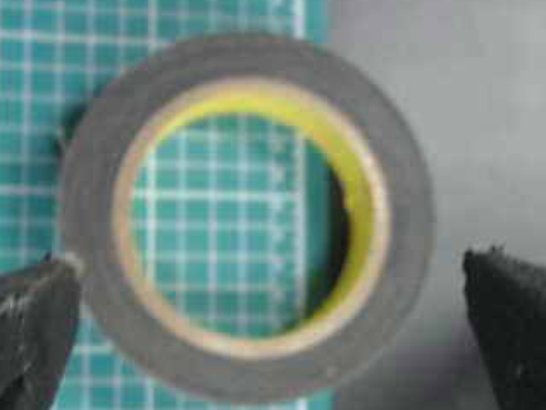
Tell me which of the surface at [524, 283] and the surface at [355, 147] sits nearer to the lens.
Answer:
surface at [524, 283]
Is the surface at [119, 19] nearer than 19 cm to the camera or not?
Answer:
No.
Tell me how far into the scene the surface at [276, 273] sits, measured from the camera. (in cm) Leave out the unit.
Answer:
35.7
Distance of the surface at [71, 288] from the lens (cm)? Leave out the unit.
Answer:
15.6
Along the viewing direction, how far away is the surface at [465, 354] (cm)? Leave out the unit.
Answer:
36.7
